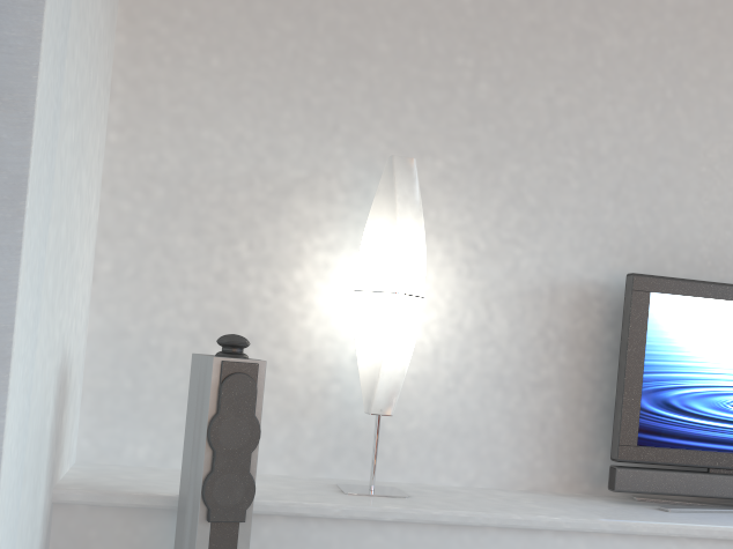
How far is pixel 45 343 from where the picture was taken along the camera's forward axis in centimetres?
277

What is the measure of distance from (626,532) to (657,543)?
0.16 metres

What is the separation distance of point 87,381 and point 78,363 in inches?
10.0

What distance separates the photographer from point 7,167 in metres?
2.17

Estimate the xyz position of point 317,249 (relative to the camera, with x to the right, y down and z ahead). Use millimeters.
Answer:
(-192, -99, 4064)

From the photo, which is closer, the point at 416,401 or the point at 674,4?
the point at 416,401

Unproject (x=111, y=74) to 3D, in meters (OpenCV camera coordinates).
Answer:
(-0.96, -0.75, 3.96)

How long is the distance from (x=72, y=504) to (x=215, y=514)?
21.3 inches

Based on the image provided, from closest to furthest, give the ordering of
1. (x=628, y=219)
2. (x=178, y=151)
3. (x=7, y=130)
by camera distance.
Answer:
(x=7, y=130), (x=178, y=151), (x=628, y=219)

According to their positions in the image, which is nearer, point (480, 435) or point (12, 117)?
point (12, 117)

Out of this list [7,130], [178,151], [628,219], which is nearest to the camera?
[7,130]

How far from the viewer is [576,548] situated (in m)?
3.56

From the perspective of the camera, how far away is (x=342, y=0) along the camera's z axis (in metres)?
4.14

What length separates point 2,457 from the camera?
2.13 m

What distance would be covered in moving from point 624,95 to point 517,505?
180 centimetres

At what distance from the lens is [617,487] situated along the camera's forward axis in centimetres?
397

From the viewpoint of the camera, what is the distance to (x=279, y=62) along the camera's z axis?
408cm

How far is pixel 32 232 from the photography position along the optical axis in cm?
240

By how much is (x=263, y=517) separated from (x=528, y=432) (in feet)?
4.25

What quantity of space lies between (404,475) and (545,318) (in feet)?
2.85

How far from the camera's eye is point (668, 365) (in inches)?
159

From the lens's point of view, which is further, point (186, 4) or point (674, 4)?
point (674, 4)

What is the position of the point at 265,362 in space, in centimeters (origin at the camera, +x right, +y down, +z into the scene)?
(-31, 27, 311)
